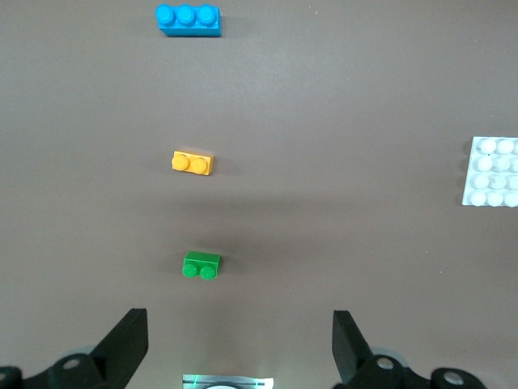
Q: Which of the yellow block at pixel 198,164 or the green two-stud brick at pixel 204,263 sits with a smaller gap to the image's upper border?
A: the yellow block
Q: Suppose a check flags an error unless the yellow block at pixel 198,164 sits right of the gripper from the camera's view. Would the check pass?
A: no
